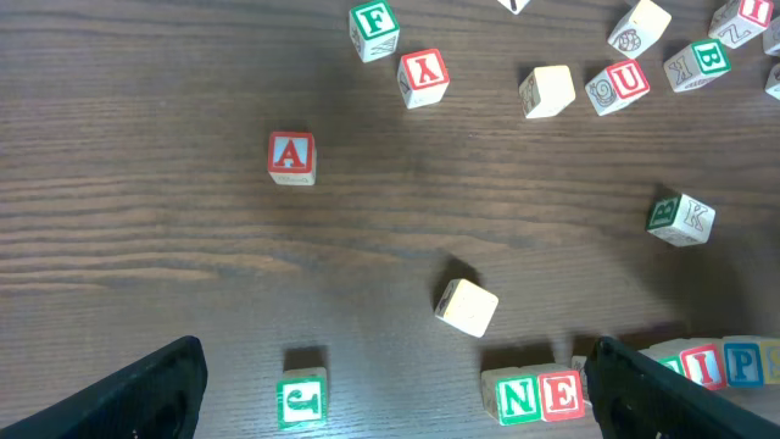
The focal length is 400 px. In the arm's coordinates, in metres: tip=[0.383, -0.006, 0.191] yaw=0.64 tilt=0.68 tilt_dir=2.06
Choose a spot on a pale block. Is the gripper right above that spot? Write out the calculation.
Pale block: at (549, 84)
Where the gripper would land: (355, 323)
Error right in the image ≈ 0.142 m
Error up in the image ≈ 0.182 m
Image right, in the arm's axes = (cos(yaw), sin(yaw)) = (cos(0.64), sin(0.64)) = (0.802, 0.597)
Image up, in the arm's axes = (-sin(yaw), cos(yaw)) = (-0.597, 0.802)
Move = error right × image right + error up × image up = 0.142 × (0.802, 0.597) + 0.182 × (-0.597, 0.802) = (0.005, 0.231) m
Target = tip + move = (0.383, -0.006) + (0.005, 0.231) = (0.388, 0.225) m
Length of the move = √(0.005² + 0.231²) = 0.231 m
Lined up (within 0.02 m)? 0.231 ≥ 0.02, so no
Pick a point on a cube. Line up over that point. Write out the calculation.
Cube: at (374, 29)
Where the gripper would land: (355, 323)
Error right in the image ≈ 0.006 m
Error up in the image ≈ 0.217 m
Image right, in the arm's axes = (cos(yaw), sin(yaw)) = (cos(0.64), sin(0.64)) = (0.802, 0.597)
Image up, in the arm's axes = (-sin(yaw), cos(yaw)) = (-0.597, 0.802)
Move = error right × image right + error up × image up = 0.006 × (0.802, 0.597) + 0.217 × (-0.597, 0.802) = (-0.125, 0.178) m
Target = tip + move = (0.383, -0.006) + (-0.125, 0.178) = (0.258, 0.172) m
Length of the move = √((-0.125)² + 0.178²) = 0.218 m
Lined up already (within 0.02 m)? 0.218 ≥ 0.02, so no
